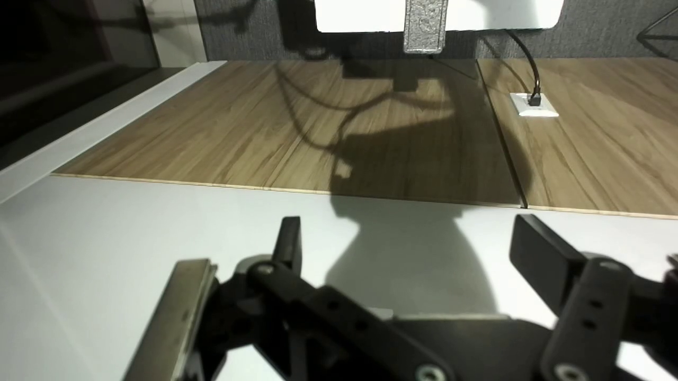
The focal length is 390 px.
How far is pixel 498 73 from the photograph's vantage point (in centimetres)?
120.2

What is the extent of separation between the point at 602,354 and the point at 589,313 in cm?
1.6

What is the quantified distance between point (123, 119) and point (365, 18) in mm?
860

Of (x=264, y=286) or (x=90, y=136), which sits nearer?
(x=264, y=286)

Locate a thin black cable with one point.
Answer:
(532, 63)

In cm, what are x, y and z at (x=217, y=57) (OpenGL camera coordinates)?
(-49.3, 54.2, -158.3)

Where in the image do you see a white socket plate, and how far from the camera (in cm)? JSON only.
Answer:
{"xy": [545, 110], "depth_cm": 92.7}

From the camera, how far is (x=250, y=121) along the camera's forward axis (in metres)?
1.00

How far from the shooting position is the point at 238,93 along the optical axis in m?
1.20

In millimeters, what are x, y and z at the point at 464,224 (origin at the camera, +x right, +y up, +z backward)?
(195, -52, -603)

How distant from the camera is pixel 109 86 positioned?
4.524 ft

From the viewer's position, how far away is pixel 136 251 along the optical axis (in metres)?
0.61

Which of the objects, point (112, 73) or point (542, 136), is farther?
point (112, 73)

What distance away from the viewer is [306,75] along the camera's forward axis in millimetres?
1322

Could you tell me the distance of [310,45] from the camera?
147.8cm

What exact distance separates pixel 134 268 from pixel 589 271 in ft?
1.98

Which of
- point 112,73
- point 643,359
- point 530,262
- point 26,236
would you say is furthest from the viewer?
point 112,73

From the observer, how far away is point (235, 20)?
4.900 feet

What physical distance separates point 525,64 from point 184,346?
1.41 meters
